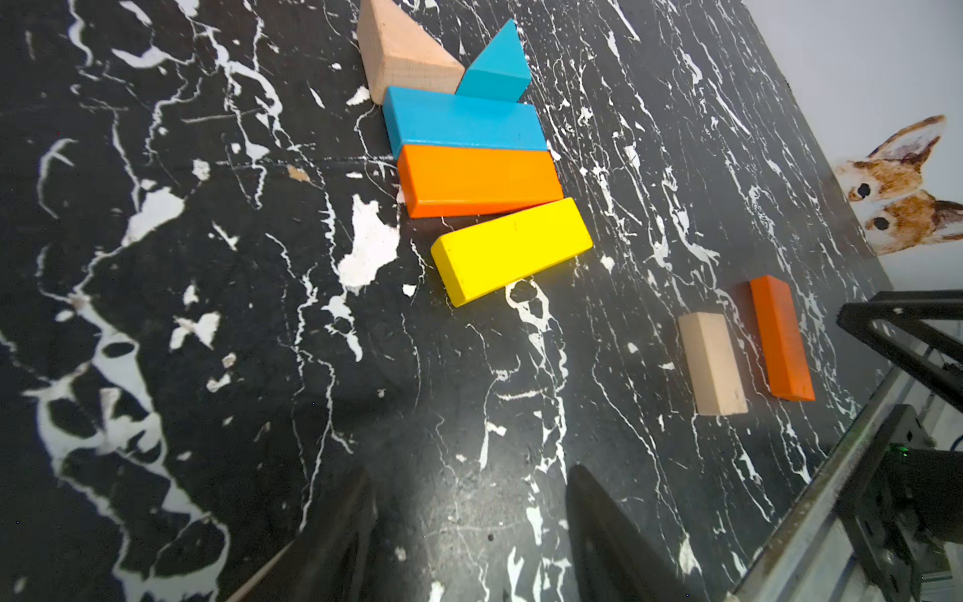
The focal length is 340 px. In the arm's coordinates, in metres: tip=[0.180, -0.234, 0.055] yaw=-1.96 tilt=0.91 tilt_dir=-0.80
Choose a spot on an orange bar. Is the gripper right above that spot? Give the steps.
Orange bar: pixel (477, 180)
Spot straight below the gripper: (419, 466)
Gap right in the image ≈ 0.018 m
Gap up in the image ≈ 0.121 m
Image right, in the arm's axes = (cos(yaw), sin(yaw)) = (cos(-1.96), sin(-1.96)) = (-0.379, -0.925)
Image up, in the arm's axes = (-sin(yaw), cos(yaw)) = (0.925, -0.379)
Move = gap right · image right + gap up · image up = 0.018 · (-0.379, -0.925) + 0.121 · (0.925, -0.379) = (0.105, -0.063) m
Goal = tip + move = (0.180, -0.234) + (0.105, -0.063) = (0.285, -0.297) m
Length of the move = √(0.105² + (-0.063)²) = 0.122 m
Lined up (within 0.02 m)? 0.122 ≥ 0.02, so no
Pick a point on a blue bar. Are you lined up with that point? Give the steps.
Blue bar: pixel (463, 122)
Spot straight below the gripper: (419, 466)
Gap right in the image ≈ 0.010 m
Gap up in the image ≈ 0.151 m
Image right, in the arm's axes = (cos(yaw), sin(yaw)) = (cos(-1.96), sin(-1.96)) = (-0.379, -0.925)
Image up, in the arm's axes = (-sin(yaw), cos(yaw)) = (0.925, -0.379)
Move = gap right · image right + gap up · image up = 0.010 · (-0.379, -0.925) + 0.151 · (0.925, -0.379) = (0.136, -0.066) m
Goal = tip + move = (0.180, -0.234) + (0.136, -0.066) = (0.316, -0.300) m
Length of the move = √(0.136² + (-0.066)²) = 0.151 m
Lined up (within 0.02 m)? 0.151 ≥ 0.02, so no
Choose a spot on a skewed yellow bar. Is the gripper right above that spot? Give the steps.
Skewed yellow bar: pixel (511, 250)
Spot straight below the gripper: (419, 466)
Gap right in the image ≈ 0.036 m
Gap up in the image ≈ 0.088 m
Image right, in the arm's axes = (cos(yaw), sin(yaw)) = (cos(-1.96), sin(-1.96)) = (-0.379, -0.925)
Image up, in the arm's axes = (-sin(yaw), cos(yaw)) = (0.925, -0.379)
Move = gap right · image right + gap up · image up = 0.036 · (-0.379, -0.925) + 0.088 · (0.925, -0.379) = (0.068, -0.067) m
Goal = tip + move = (0.180, -0.234) + (0.068, -0.067) = (0.248, -0.301) m
Length of the move = √(0.068² + (-0.067)²) = 0.095 m
Lined up (within 0.02 m)? 0.095 ≥ 0.02, so no
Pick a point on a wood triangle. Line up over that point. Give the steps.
Wood triangle: pixel (401, 52)
Spot straight below the gripper: (419, 466)
Gap right in the image ≈ -0.027 m
Gap up in the image ≈ 0.160 m
Image right, in the arm's axes = (cos(yaw), sin(yaw)) = (cos(-1.96), sin(-1.96)) = (-0.379, -0.925)
Image up, in the arm's axes = (-sin(yaw), cos(yaw)) = (0.925, -0.379)
Move = gap right · image right + gap up · image up = -0.027 · (-0.379, -0.925) + 0.160 · (0.925, -0.379) = (0.158, -0.036) m
Goal = tip + move = (0.180, -0.234) + (0.158, -0.036) = (0.338, -0.270) m
Length of the move = √(0.158² + (-0.036)²) = 0.162 m
Already lined up (within 0.02 m)? 0.162 ≥ 0.02, so no
